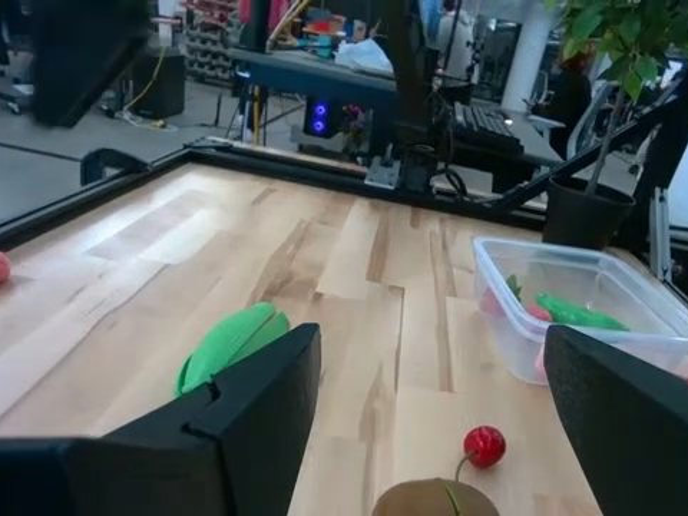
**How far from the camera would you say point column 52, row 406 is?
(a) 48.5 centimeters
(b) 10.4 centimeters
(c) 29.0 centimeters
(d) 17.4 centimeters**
c

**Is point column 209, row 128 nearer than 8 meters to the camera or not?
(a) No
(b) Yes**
b

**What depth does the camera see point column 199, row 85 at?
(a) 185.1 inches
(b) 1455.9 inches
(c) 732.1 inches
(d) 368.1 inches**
a

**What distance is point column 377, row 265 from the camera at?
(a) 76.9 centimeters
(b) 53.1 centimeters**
b

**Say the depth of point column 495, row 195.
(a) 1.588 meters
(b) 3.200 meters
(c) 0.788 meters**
c

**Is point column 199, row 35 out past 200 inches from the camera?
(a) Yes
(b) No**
b

